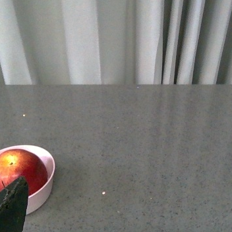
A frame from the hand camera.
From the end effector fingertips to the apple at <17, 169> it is 27.7 centimeters.
